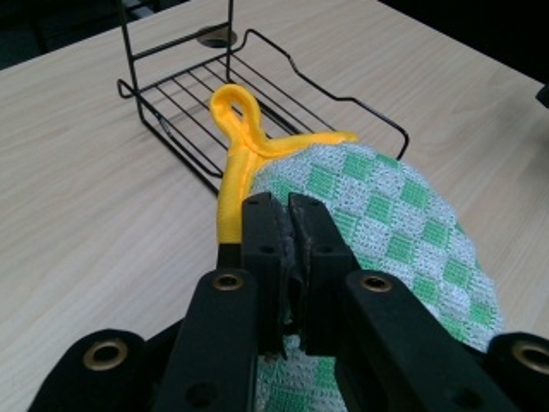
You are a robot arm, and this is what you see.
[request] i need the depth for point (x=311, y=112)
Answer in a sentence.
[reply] Its depth is about 378 mm.
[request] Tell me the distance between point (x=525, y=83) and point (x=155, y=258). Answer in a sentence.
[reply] They're about 476 mm apart.
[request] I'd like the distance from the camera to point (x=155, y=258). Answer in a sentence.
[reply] That's 264 mm.
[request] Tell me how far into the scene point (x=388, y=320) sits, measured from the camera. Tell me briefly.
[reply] About 63 mm.
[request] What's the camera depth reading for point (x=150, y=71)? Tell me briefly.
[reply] Approximately 385 mm.
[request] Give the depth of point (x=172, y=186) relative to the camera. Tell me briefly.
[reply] 303 mm, roughly.
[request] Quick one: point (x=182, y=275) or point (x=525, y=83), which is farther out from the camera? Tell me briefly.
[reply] Point (x=525, y=83).
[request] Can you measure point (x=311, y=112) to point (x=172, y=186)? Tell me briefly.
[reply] Looks like 162 mm.
